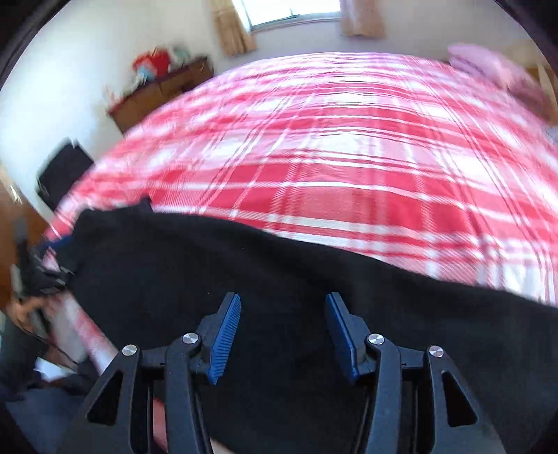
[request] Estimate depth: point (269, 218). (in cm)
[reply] About 16.9 cm.
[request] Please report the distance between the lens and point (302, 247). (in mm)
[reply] About 145 mm.
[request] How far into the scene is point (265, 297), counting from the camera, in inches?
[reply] About 5.3 in.
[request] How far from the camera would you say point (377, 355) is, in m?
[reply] About 0.066 m.
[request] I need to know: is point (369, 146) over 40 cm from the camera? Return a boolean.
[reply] False
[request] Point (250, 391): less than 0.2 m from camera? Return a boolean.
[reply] True
